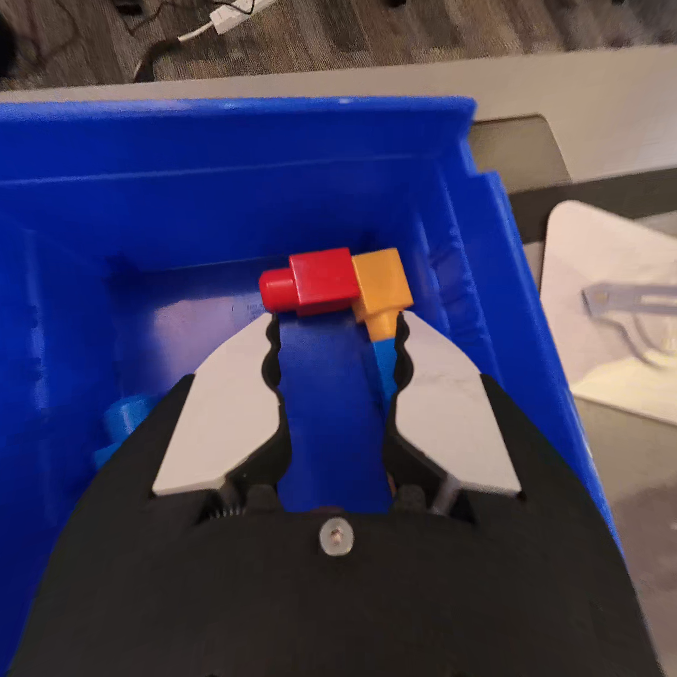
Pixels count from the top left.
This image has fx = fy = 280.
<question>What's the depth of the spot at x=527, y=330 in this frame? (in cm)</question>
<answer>Its depth is about 11.3 cm.</answer>
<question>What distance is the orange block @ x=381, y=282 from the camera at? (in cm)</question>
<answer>Roughly 17.6 cm from the viewpoint.</answer>
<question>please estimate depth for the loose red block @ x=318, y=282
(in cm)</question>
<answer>I'd say 17.0 cm.</answer>
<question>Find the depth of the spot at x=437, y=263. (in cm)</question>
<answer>Estimated at 15.7 cm.</answer>
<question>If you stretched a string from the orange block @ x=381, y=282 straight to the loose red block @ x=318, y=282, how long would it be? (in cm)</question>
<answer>I'd say 3.9 cm.</answer>
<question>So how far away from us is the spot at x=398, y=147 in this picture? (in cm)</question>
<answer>Roughly 13.3 cm.</answer>
